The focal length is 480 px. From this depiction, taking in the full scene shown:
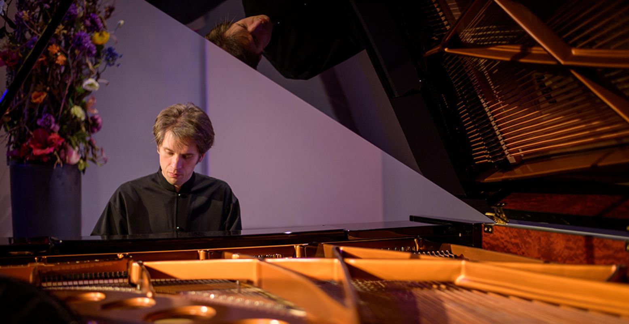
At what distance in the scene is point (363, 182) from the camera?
4.48 metres

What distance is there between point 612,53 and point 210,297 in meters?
1.26

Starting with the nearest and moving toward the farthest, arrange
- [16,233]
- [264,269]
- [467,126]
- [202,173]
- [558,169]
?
[264,269]
[558,169]
[467,126]
[16,233]
[202,173]

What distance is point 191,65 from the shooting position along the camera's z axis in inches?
162

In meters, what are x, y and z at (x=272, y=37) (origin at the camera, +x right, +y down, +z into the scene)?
(-0.19, -0.56, 2.17)

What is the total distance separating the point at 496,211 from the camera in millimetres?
1840

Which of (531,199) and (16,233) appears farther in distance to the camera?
(16,233)

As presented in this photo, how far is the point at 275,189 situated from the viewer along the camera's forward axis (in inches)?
170

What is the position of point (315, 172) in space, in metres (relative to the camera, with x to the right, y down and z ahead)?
(0.01, 0.09, 4.39)

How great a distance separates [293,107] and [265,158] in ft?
1.71

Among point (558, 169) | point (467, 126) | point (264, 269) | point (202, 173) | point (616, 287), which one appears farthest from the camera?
point (202, 173)

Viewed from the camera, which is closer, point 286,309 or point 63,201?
point 286,309

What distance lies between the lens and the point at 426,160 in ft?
6.82

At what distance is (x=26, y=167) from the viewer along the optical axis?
8.77 feet

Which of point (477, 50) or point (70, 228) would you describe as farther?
point (70, 228)

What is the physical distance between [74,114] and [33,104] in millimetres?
216

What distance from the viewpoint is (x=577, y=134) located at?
155cm

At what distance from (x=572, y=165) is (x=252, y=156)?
306 cm

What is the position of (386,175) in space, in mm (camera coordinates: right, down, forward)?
(669, 122, 4496)

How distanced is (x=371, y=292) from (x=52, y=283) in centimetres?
100

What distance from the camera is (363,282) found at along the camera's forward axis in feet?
4.96

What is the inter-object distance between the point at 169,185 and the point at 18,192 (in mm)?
805

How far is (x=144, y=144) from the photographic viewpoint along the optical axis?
3.91 metres
